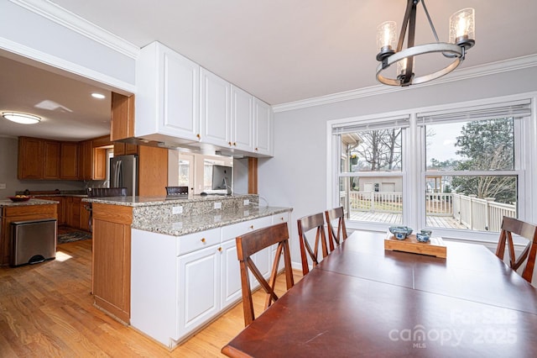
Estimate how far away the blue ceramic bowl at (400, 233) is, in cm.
170.6
